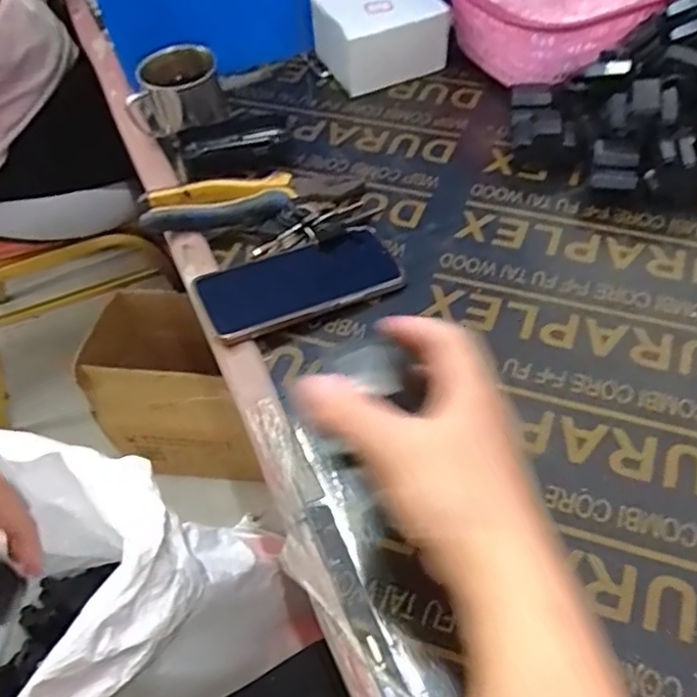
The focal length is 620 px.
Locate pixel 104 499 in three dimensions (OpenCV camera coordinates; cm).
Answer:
(-20.4, 12.9, 51.7)

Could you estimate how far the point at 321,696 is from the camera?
496mm

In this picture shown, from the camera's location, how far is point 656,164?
55.7cm

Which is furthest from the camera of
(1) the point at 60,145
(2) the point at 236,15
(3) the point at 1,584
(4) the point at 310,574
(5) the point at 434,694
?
(2) the point at 236,15

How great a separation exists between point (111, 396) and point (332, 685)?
2.333 feet

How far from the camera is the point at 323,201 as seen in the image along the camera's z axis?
1.949 feet

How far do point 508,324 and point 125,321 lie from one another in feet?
2.996

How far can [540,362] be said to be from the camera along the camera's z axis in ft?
1.523

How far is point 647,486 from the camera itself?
38.8cm

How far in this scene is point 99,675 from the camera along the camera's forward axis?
1.364ft

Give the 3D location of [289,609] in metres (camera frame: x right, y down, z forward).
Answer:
(-0.072, 0.321, 0.720)

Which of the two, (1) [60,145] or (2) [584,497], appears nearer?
(2) [584,497]

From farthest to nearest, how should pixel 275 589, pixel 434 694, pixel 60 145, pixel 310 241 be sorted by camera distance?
pixel 60 145 → pixel 275 589 → pixel 310 241 → pixel 434 694

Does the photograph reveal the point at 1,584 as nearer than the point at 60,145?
Yes

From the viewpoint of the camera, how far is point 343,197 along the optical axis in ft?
1.972

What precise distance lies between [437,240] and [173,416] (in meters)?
0.686

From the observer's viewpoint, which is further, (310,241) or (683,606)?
(310,241)

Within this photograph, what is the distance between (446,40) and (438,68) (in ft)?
0.103

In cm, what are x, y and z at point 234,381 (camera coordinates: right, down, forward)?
(-8.5, 2.8, 47.2)

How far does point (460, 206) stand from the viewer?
587mm

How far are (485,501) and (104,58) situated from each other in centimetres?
73.9

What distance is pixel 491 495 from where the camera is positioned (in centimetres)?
24.7

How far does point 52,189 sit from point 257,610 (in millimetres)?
767
